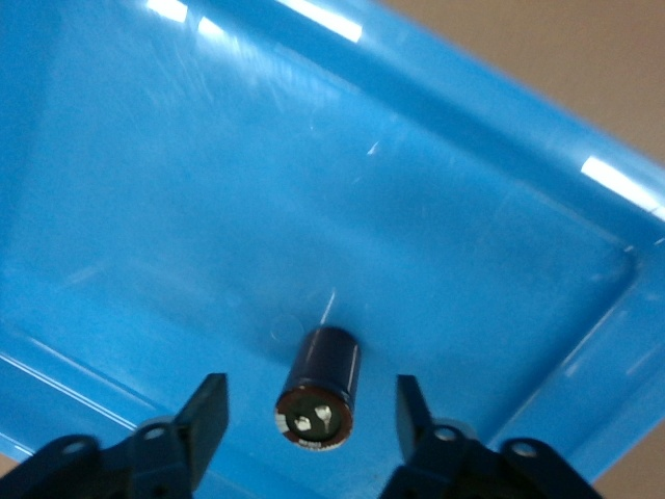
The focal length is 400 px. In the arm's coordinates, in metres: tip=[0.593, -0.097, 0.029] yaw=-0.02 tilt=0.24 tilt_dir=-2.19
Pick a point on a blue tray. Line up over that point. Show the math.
Blue tray: pixel (236, 176)
Where the gripper would land: (310, 406)
Error right in the picture ≈ -0.035 m
Error up in the picture ≈ 0.090 m
Picture right, in the arm's axes = (cos(yaw), sin(yaw)) = (cos(-0.02), sin(-0.02)) = (1.000, -0.020)
Picture up, in the arm's axes = (-sin(yaw), cos(yaw)) = (0.020, 1.000)
Move = error right × picture right + error up × picture up = -0.035 × (1.000, -0.020) + 0.090 × (0.020, 1.000) = (-0.033, 0.091) m
Target = tip + move = (0.593, -0.097) + (-0.033, 0.091) = (0.560, -0.006) m
Length of the move = √((-0.033)² + 0.091²) = 0.097 m
Lined up before the move (within 0.02 m)? 0.097 ≥ 0.02, so no
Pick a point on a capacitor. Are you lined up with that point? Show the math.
Capacitor: pixel (315, 404)
Where the gripper would land: (310, 406)
Error right in the picture ≈ 0.006 m
Error up in the picture ≈ 0.013 m
Picture right, in the arm's axes = (cos(yaw), sin(yaw)) = (cos(-0.02), sin(-0.02)) = (1.000, -0.020)
Picture up, in the arm's axes = (-sin(yaw), cos(yaw)) = (0.020, 1.000)
Move = error right × picture right + error up × picture up = 0.006 × (1.000, -0.020) + 0.013 × (0.020, 1.000) = (0.006, 0.013) m
Target = tip + move = (0.593, -0.097) + (0.006, 0.013) = (0.599, -0.084) m
Length of the move = √(0.006² + 0.013²) = 0.014 m
Lined up (within 0.02 m)? 0.014 < 0.02, so yes
